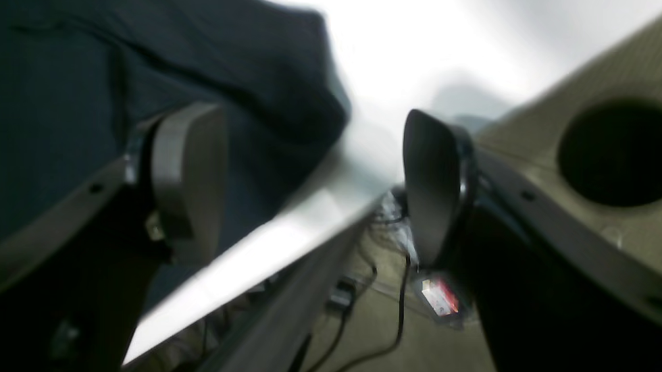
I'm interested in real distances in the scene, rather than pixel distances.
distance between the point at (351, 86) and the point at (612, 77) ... 766 millimeters
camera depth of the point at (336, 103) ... 173 millimeters
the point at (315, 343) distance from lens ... 1200 millimeters
